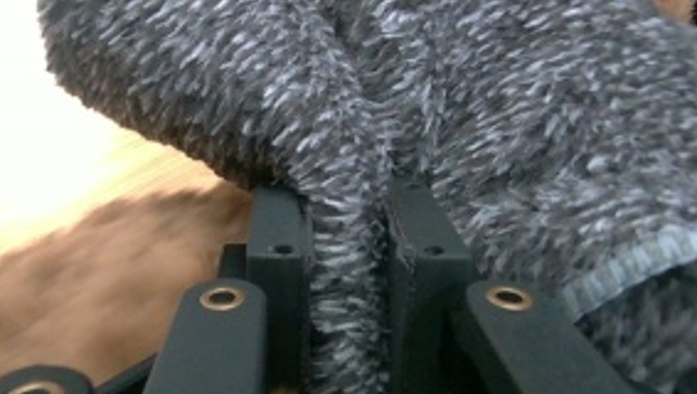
### Find the depth of point (407, 89). Roughly is fine.
12 cm

### Find the depth of the pale ribbed hem at (676, 249). Roughly is fine.
9 cm

### Find the depth of point (321, 227). Roughly is fine.
10 cm

### Find the depth of point (501, 104). Roughly is fine.
12 cm

